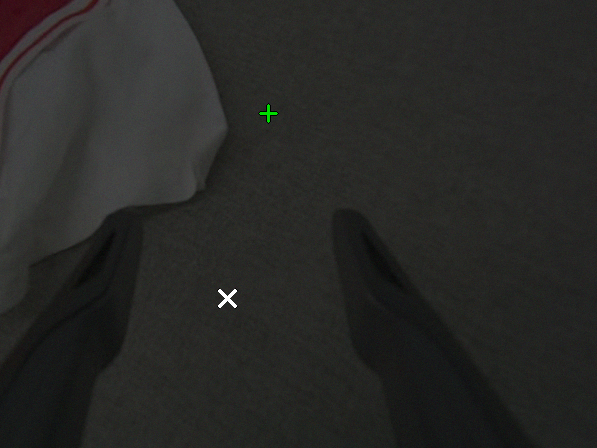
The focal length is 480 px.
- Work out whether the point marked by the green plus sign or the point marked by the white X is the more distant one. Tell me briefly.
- The point marked by the green plus sign is farther.
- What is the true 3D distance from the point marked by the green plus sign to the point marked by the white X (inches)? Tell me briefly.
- Estimated: 3 inches.
